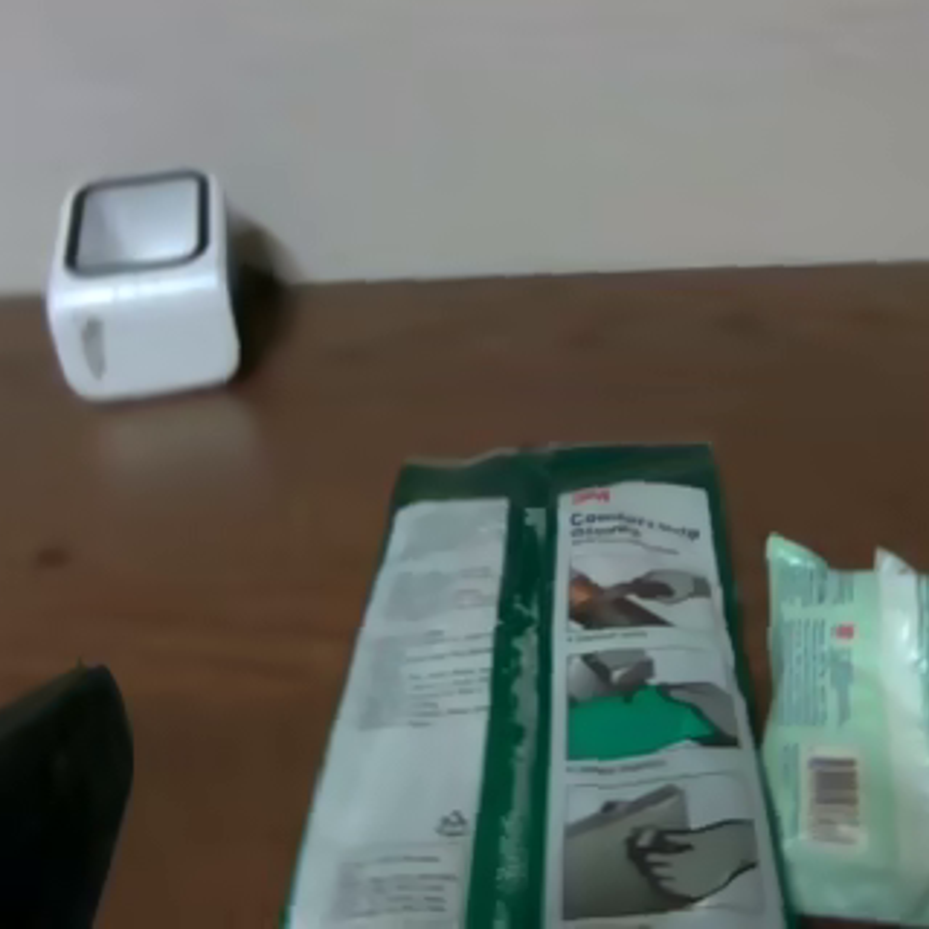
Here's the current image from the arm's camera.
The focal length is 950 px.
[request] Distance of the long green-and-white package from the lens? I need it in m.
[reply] 0.297 m
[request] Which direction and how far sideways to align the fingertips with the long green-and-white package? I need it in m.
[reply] 0.015 m left
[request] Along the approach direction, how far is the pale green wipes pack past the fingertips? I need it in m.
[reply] 0.141 m
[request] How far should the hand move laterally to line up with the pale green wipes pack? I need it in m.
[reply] 0.088 m right
